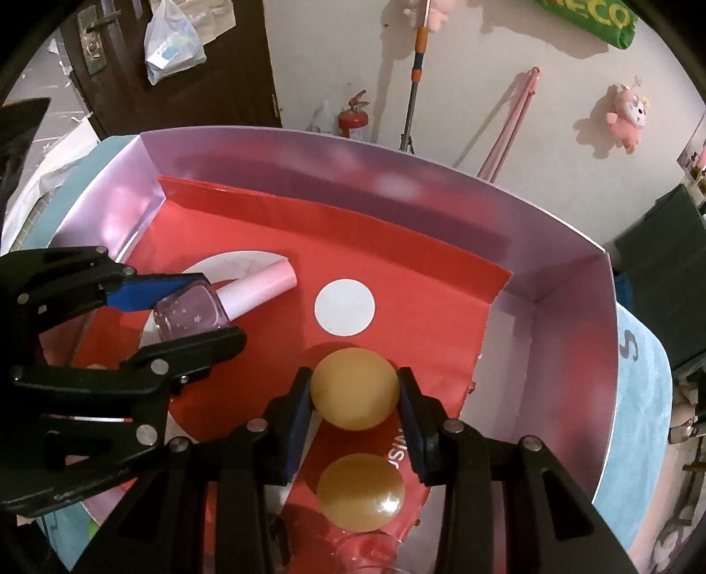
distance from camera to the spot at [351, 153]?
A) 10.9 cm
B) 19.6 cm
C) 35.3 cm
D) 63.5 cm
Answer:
A
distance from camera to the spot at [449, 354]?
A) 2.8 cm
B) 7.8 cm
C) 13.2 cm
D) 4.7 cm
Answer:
C
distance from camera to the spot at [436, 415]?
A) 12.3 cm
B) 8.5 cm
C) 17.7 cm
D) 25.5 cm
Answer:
B
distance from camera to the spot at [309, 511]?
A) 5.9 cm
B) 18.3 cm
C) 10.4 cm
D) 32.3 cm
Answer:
C
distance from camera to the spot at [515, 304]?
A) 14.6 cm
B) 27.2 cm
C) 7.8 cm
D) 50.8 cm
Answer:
A
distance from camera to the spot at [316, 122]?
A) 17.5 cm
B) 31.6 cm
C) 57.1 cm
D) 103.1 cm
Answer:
D
